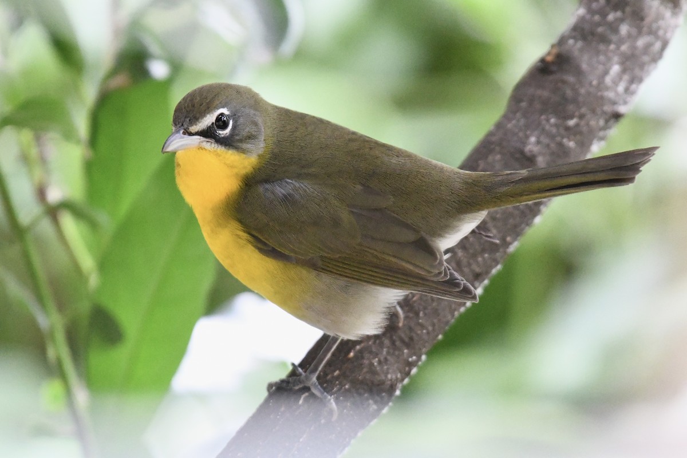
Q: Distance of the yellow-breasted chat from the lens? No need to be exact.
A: 352 mm
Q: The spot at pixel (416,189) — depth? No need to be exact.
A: 359 mm
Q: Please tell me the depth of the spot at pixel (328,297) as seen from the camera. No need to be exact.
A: 352 mm
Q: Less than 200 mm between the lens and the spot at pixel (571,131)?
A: No
